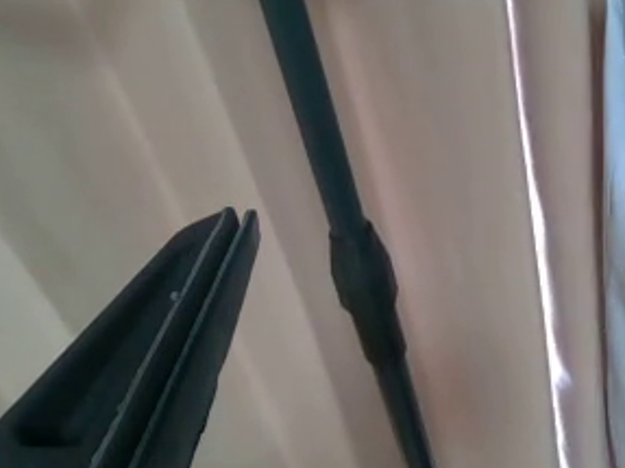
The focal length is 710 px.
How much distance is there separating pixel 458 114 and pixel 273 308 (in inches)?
9.46

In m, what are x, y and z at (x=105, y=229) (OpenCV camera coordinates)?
(-0.154, -0.003, 0.594)

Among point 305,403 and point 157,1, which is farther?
point 305,403

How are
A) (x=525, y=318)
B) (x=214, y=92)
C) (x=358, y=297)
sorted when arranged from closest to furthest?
(x=358, y=297), (x=214, y=92), (x=525, y=318)

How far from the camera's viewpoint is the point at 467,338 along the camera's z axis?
2.362 feet

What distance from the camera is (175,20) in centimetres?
49.7

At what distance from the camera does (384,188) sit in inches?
25.20

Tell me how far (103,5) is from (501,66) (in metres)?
0.28

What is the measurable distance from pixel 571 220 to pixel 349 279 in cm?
28.5

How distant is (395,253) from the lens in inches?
26.95

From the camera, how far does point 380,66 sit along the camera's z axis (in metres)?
0.57

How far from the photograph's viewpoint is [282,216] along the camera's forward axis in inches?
23.38

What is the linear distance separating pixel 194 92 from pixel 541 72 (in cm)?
25.4

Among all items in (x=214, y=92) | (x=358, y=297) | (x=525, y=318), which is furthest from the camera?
(x=525, y=318)

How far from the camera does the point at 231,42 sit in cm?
51.0

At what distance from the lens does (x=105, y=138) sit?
1.855 feet

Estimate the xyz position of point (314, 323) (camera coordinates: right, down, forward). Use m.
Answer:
(0.005, 0.083, 0.671)

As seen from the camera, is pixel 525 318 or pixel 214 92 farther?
pixel 525 318

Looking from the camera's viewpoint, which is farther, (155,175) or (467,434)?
(467,434)

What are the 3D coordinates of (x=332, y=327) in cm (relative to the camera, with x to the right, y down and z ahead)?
(2.1, 8.8, 67.9)

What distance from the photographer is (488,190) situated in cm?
59.9

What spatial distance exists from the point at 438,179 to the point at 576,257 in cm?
14.9

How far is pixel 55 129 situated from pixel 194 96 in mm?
99
